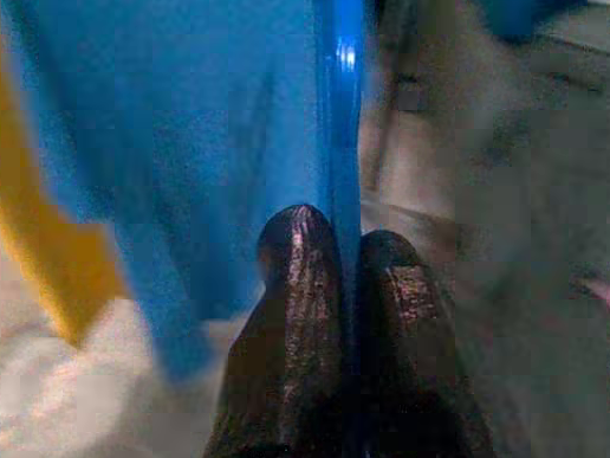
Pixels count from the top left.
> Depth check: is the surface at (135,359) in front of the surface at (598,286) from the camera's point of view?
no
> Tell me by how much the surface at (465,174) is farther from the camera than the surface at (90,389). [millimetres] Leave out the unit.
151
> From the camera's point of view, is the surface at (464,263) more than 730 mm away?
yes
